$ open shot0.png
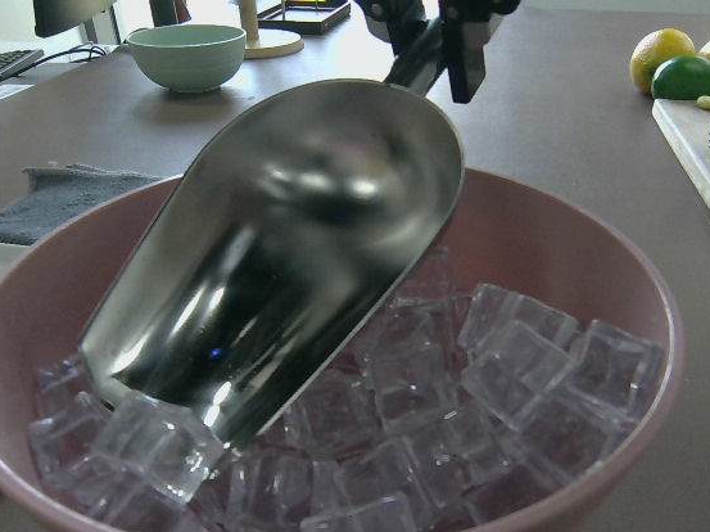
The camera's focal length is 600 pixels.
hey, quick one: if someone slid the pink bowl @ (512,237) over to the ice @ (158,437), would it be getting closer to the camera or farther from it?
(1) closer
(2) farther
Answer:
1
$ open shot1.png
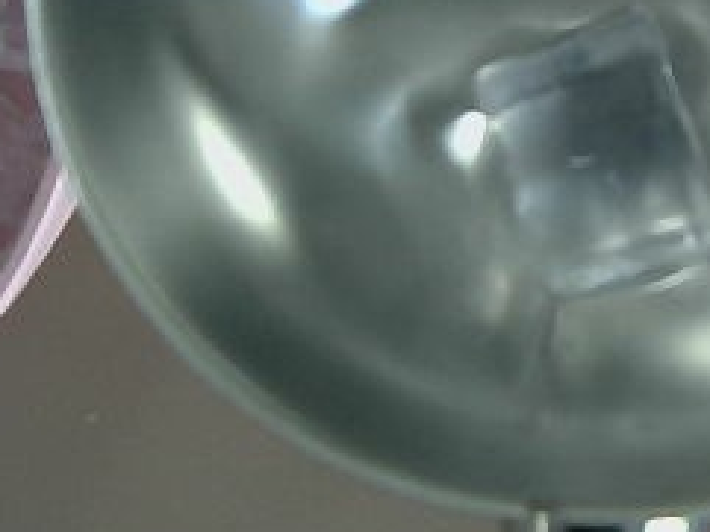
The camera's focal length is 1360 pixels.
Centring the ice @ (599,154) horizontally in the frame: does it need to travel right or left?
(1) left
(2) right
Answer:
1
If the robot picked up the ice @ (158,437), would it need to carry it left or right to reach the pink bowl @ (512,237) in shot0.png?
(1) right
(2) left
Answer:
1
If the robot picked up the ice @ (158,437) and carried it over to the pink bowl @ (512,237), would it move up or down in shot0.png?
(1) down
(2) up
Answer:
2
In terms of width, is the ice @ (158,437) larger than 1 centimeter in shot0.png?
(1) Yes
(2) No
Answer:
1
